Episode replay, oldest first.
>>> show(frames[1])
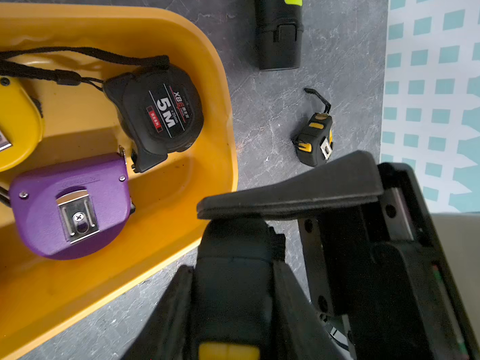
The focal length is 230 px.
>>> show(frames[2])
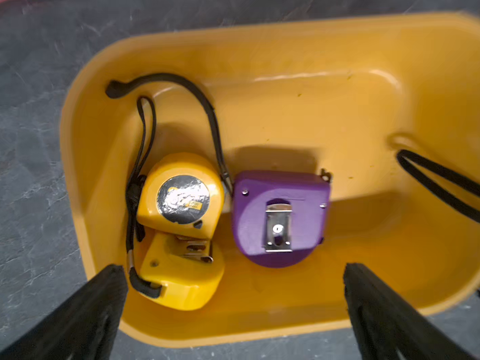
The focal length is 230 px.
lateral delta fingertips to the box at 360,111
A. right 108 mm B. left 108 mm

A

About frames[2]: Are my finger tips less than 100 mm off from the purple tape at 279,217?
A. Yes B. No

A

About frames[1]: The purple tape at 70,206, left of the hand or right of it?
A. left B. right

A

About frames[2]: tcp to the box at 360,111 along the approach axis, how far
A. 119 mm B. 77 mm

A

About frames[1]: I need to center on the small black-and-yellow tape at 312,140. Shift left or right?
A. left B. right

B

